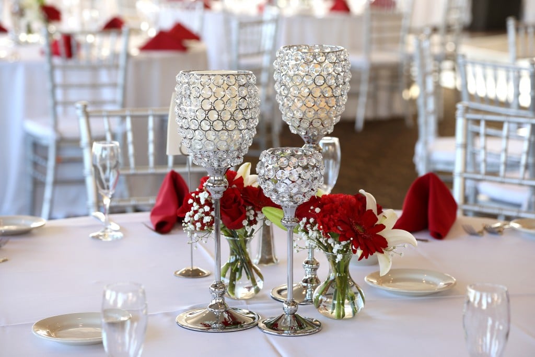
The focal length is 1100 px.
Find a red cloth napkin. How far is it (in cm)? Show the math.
Location: (428, 207)
Edges: (423, 229), (435, 174)
Apparent span = √((435 - 423)² + (229 - 174)²) = 56 px
True span ≈ 11.7 cm
Depth = focal length · true span / apparent span = 1100 · 11.7 / 56 = 229.8 cm
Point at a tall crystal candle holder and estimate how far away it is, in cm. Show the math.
Location: (218, 150)
Edges: (216, 70), (218, 330)
Apparent span = √((218 - 216)² + (330 - 70)²) = 260 px
True span ≈ 40.5 cm
Depth = focal length · true span / apparent span = 1100 · 40.5 / 260 = 171.3 cm
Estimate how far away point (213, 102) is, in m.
1.694
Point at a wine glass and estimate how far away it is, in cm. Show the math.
Location: (106, 182)
Edges: (105, 141), (106, 240)
Apparent span = √((106 - 105)² + (240 - 141)²) = 99 px
True span ≈ 20.3 cm
Depth = focal length · true span / apparent span = 1100 · 20.3 / 99 = 225.6 cm
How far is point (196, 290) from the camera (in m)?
1.948
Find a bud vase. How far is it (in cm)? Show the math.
Location: (338, 290)
Edges: (338, 254), (339, 319)
Apparent span = √((339 - 338)² + (319 - 254)²) = 65 px
True span ≈ 10.7 cm
Depth = focal length · true span / apparent span = 1100 · 10.7 / 65 = 181.1 cm
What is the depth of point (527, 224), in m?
2.332
